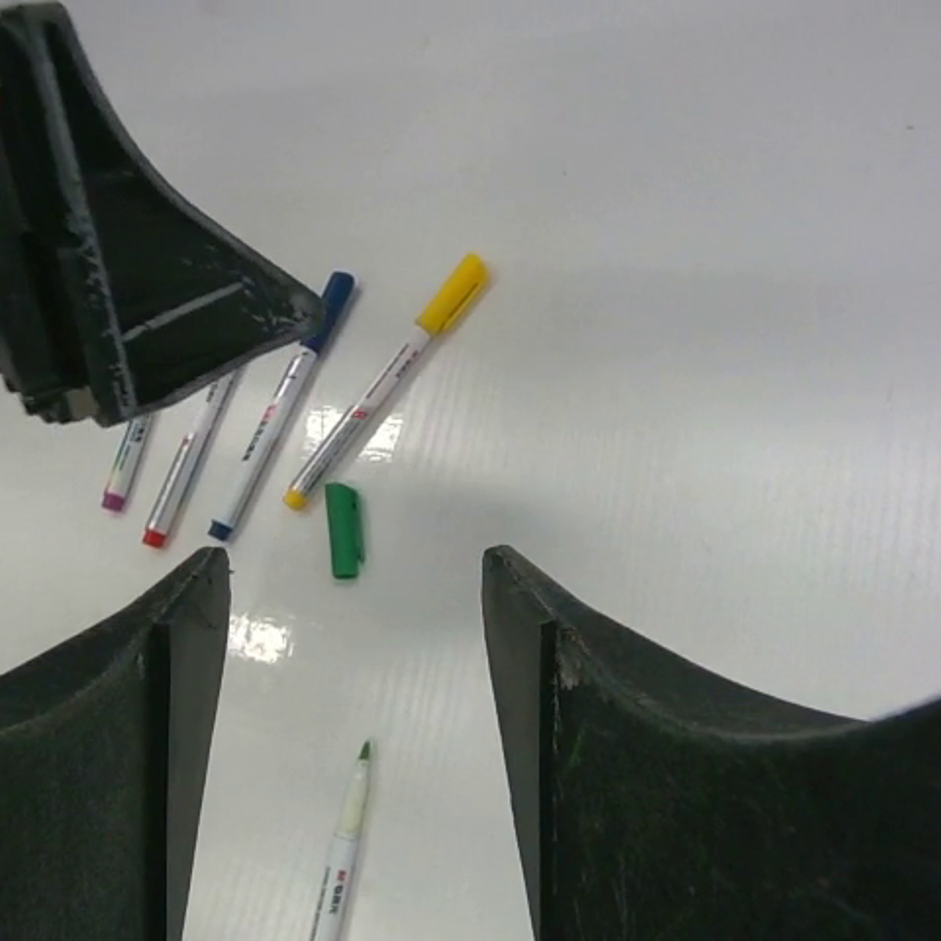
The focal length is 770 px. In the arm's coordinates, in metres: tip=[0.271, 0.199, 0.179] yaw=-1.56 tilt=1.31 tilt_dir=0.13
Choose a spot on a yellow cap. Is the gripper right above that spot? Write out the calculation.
Yellow cap: at (471, 275)
Where the gripper would land: (532, 677)
Error right in the picture ~ -0.008 m
Error up in the picture ~ 0.175 m
Picture right, in the arm's axes = (cos(yaw), sin(yaw)) = (cos(-1.56), sin(-1.56)) = (0.011, -1.000)
Picture up, in the arm's axes = (-sin(yaw), cos(yaw)) = (1.000, 0.011)
Move = error right * picture right + error up * picture up = -0.008 * (0.011, -1.000) + 0.175 * (1.000, 0.011) = (0.175, 0.010) m
Goal = tip + move = (0.271, 0.199) + (0.175, 0.010) = (0.446, 0.209) m
Length of the move = sqrt(0.175**2 + 0.010**2) = 0.175 m
Lined up (within 0.02 m)? 0.175 >= 0.02, so no
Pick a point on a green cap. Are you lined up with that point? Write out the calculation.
Green cap: at (340, 498)
Where the gripper would land: (532, 677)
Error right in the picture ~ -0.073 m
Error up in the picture ~ 0.078 m
Picture right, in the arm's axes = (cos(yaw), sin(yaw)) = (cos(-1.56), sin(-1.56)) = (0.011, -1.000)
Picture up, in the arm's axes = (-sin(yaw), cos(yaw)) = (1.000, 0.011)
Move = error right * picture right + error up * picture up = -0.073 * (0.011, -1.000) + 0.078 * (1.000, 0.011) = (0.077, 0.074) m
Goal = tip + move = (0.271, 0.199) + (0.077, 0.074) = (0.348, 0.273) m
Length of the move = sqrt(0.077**2 + 0.074**2) = 0.107 m
Lined up (within 0.02 m)? 0.107 >= 0.02, so no
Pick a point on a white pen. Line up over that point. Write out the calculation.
White pen: at (340, 871)
Where the gripper would land: (532, 677)
Error right in the picture ~ -0.077 m
Error up in the picture ~ -0.067 m
Picture right, in the arm's axes = (cos(yaw), sin(yaw)) = (cos(-1.56), sin(-1.56)) = (0.011, -1.000)
Picture up, in the arm's axes = (-sin(yaw), cos(yaw)) = (1.000, 0.011)
Move = error right * picture right + error up * picture up = -0.077 * (0.011, -1.000) + (-0.067) * (1.000, 0.011) = (-0.068, 0.076) m
Goal = tip + move = (0.271, 0.199) + (-0.068, 0.076) = (0.203, 0.275) m
Length of the move = sqrt((-0.068)**2 + 0.076**2) = 0.102 m
Already lined up (within 0.02 m)? 0.102 >= 0.02, so no
